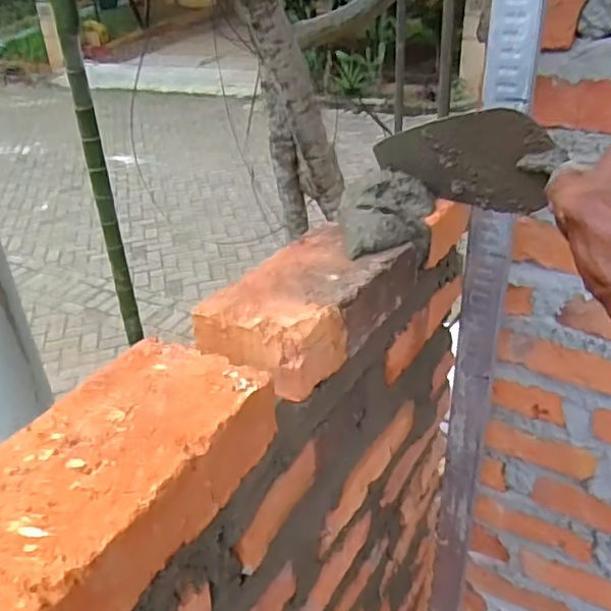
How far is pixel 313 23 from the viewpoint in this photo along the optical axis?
59.42 inches

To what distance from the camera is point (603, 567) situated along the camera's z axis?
699 mm

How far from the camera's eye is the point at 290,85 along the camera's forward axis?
135.4 cm

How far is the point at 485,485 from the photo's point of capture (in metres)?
0.729

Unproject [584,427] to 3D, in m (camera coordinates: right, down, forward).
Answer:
(0.281, 0.123, 0.630)

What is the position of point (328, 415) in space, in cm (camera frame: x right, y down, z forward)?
(1.4, 6.6, 37.5)

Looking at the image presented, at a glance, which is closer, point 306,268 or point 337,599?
point 306,268

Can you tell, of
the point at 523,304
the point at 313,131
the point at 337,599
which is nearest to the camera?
the point at 337,599

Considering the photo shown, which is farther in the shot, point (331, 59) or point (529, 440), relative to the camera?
point (331, 59)

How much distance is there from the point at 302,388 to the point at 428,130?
0.703 feet

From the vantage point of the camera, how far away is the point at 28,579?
213 millimetres

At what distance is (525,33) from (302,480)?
13.58 inches

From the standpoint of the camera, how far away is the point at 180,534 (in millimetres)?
268

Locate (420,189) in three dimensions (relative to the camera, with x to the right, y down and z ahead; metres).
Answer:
(0.085, -0.086, 0.465)

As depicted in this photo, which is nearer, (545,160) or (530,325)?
(545,160)

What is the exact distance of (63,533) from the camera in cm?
22.9

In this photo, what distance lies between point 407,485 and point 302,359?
0.942ft

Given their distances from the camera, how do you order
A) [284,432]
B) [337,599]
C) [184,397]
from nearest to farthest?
[184,397] < [284,432] < [337,599]

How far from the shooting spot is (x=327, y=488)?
1.316 ft

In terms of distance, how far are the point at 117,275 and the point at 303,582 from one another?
1717 mm

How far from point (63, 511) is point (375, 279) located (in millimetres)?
224

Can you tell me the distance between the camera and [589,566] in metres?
0.709

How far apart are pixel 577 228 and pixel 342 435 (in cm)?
19.6
